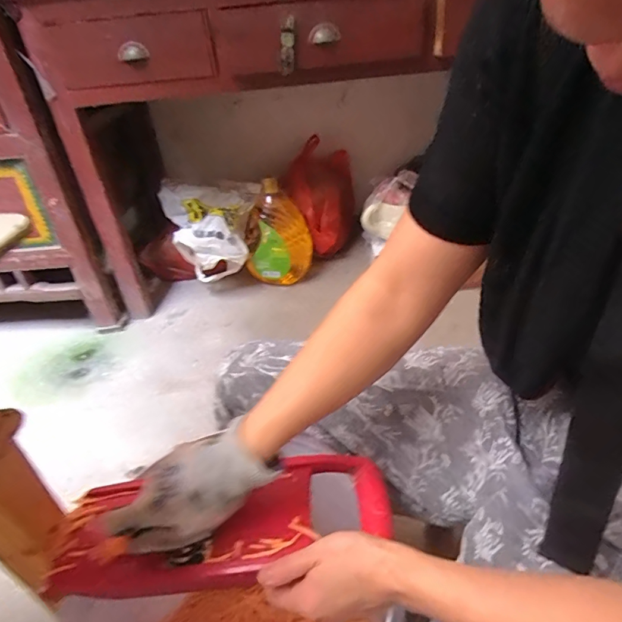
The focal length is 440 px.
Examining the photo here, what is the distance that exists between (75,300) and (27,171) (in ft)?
1.183

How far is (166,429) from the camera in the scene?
98.9cm

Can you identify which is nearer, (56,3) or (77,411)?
(56,3)

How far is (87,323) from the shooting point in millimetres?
1287

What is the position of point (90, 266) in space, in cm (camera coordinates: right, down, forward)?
(-62.5, -12.7, 123.1)

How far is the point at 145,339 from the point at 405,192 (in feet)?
2.822

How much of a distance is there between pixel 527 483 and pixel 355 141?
1368mm

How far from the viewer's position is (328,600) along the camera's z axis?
12.85 inches

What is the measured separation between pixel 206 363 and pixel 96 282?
1.333ft

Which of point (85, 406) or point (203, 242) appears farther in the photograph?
point (203, 242)

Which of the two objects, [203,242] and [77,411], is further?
[203,242]

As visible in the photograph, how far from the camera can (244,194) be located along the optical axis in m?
1.396

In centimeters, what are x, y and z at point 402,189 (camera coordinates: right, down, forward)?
(26.0, -34.4, 123.8)

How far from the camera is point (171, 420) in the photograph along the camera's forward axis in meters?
1.011

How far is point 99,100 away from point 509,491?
1.110 metres

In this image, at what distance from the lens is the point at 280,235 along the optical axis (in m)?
1.404

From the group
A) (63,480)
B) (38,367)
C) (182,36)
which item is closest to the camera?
(63,480)

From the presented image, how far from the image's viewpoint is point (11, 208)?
108.8cm

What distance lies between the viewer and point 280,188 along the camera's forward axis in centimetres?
135.1

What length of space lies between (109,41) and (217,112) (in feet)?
2.253

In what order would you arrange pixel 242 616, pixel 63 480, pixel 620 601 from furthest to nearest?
pixel 63 480, pixel 242 616, pixel 620 601

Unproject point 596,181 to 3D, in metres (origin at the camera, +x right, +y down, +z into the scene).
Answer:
(0.138, -0.063, 0.211)

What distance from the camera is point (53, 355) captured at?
1199 mm
